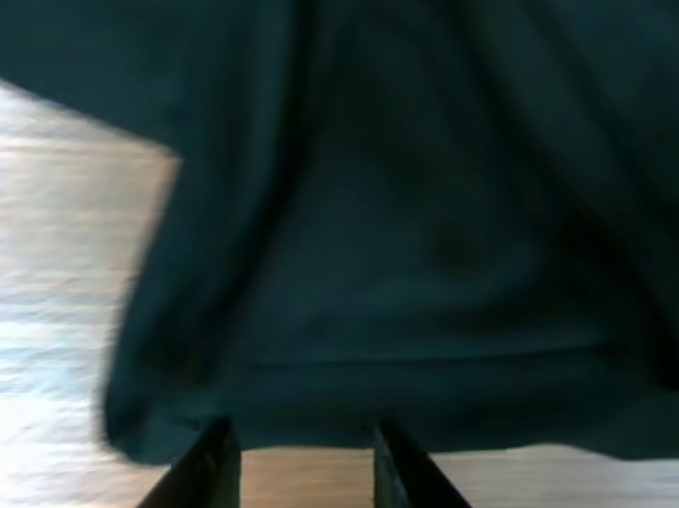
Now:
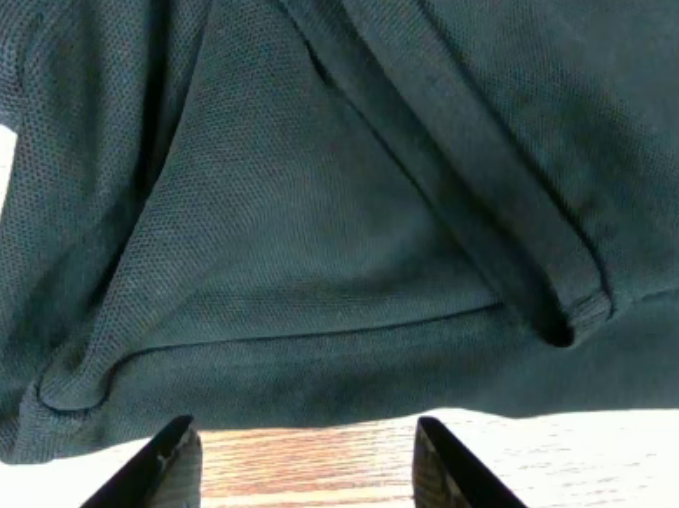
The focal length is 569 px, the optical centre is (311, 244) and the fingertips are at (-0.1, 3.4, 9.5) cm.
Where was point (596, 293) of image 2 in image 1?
out of view
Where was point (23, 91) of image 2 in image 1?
[181, 121]
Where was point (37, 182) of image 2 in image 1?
[188, 202]
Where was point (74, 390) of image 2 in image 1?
[196, 399]
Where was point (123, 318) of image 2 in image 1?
[245, 333]
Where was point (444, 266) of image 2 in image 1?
[559, 300]
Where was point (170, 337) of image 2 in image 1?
[277, 354]
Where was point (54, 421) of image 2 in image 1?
[178, 429]
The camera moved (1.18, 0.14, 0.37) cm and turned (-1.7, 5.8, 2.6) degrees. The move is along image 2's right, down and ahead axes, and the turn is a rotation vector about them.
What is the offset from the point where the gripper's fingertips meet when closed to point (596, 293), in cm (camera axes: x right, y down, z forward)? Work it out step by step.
Match in image 1: out of view, so can't triangulate
Estimated depth ≈ 16.0 cm
Right of the camera = (x - centre x) × depth / focal length = (596 - 311) × 16.0 / 569 = 8.0 cm
Down from the camera = (y - centre y) × depth / focal length = (293 - 244) × 16.0 / 569 = 1.4 cm
Offset = (right, down, depth) - fingertips = (8.0, 1.4, 16.0) - (-0.1, 3.4, 9.5) = (8.1, -2.0, 6.5) cm
Would closing now pinch that exact spot? no
